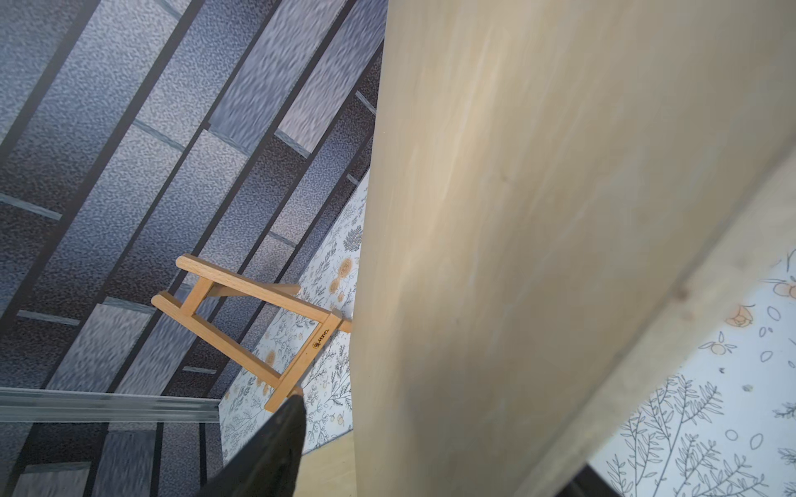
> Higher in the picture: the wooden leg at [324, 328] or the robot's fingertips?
In the picture, the wooden leg at [324, 328] appears higher than the robot's fingertips.
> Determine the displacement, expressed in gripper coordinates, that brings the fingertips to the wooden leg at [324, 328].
You'd move 12 centimeters to the left, 23 centimeters down and 28 centimeters forward.
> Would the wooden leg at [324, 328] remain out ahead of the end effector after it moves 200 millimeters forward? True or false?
True
